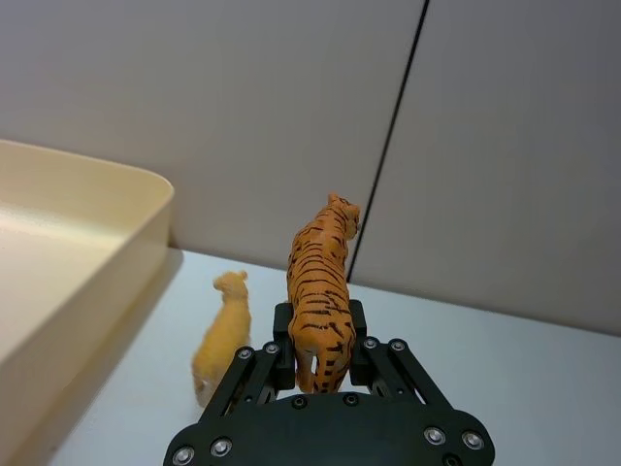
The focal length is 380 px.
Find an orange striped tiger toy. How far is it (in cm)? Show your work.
Location: (325, 273)
Edge pixels: (288, 292), (349, 294)
Apparent size = √((349 − 288)² + (294 − 292)²) = 61 px
True size ≈ 2.7 cm
Distance from the camera = focal length × true size / apparent size = 380 × 2.7 / 61 = 16.8 cm
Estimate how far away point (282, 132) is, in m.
0.345
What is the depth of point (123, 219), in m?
0.388
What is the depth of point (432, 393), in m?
0.132
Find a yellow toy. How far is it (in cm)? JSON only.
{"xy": [224, 335], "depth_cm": 24.4}
